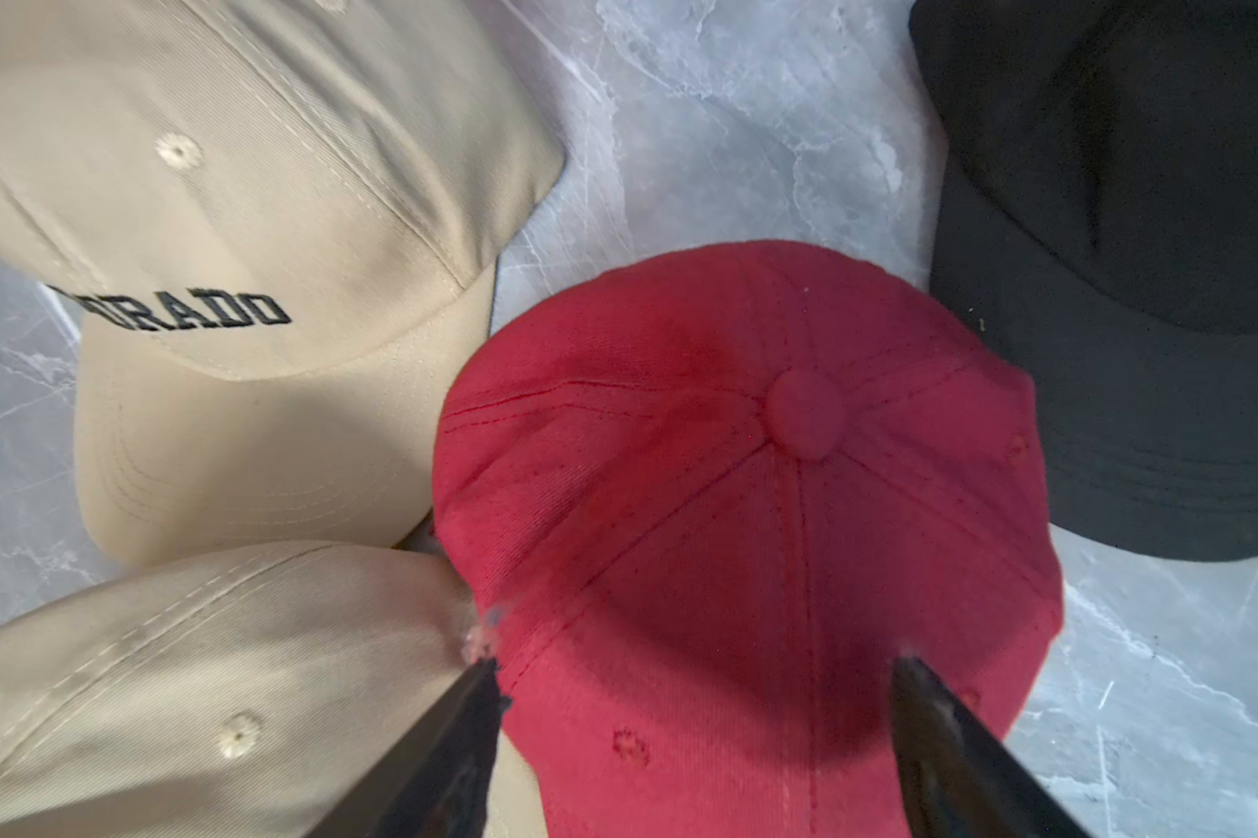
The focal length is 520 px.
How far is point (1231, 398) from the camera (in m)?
0.188
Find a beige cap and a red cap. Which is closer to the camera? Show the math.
Beige cap: pixel (263, 155), depth ≈ 15.2 cm
Red cap: pixel (739, 466), depth ≈ 10.1 cm
Comparison: 10.1 < 15.2
Closer to the camera: red cap
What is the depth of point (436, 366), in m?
0.217
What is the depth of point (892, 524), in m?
0.102
